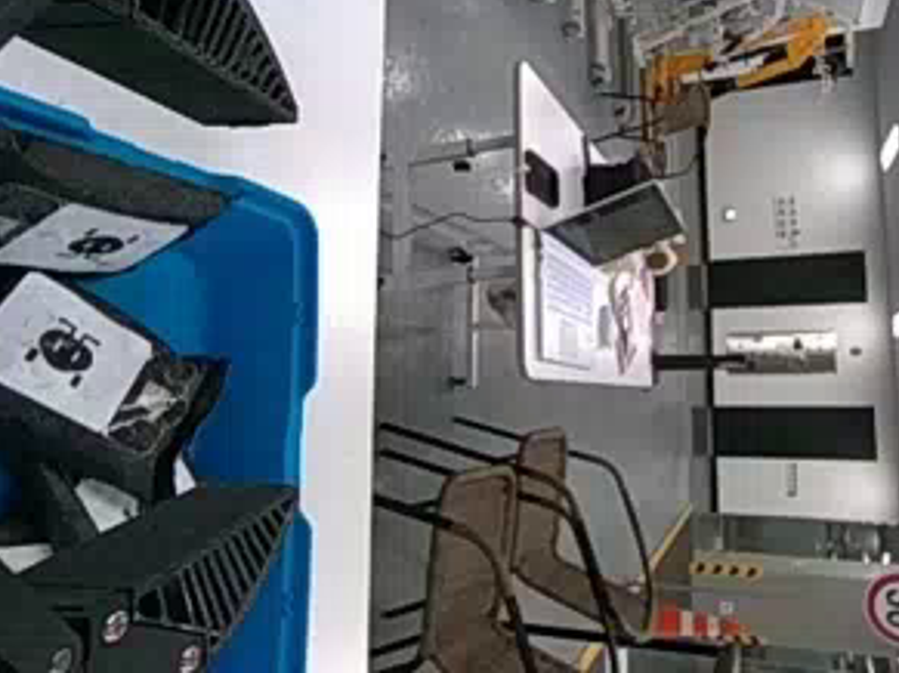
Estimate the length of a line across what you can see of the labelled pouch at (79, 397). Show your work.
Actual size ≈ 7.7 cm
Edge pixels: (55, 463), (113, 310)
Size in pixels = √((113 − 55)² + (463 − 310)²) = 164 px
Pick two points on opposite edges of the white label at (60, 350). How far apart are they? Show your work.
Actual size ≈ 5.1 cm
Edge pixels: (33, 397), (88, 304)
Size in pixels = √((88 − 33)² + (397 − 304)²) = 108 px
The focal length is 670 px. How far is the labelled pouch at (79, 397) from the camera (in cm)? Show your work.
Depth = focal length × actual size ÷ size in pixels = 670 × 7.7 ÷ 164 = 31.5 cm
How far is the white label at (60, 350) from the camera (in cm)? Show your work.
Depth = focal length × actual size ÷ size in pixels = 670 × 5.1 ÷ 108 = 31.6 cm
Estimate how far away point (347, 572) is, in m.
0.582
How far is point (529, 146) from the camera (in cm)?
126.3
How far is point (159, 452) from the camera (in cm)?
34.3
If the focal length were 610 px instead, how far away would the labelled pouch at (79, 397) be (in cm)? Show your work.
Depth = focal length × actual size ÷ size in pixels = 610 × 7.7 ÷ 164 = 28.6 cm
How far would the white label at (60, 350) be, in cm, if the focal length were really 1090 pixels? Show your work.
Depth = focal length × actual size ÷ size in pixels = 1090 × 5.1 ÷ 108 = 51.5 cm
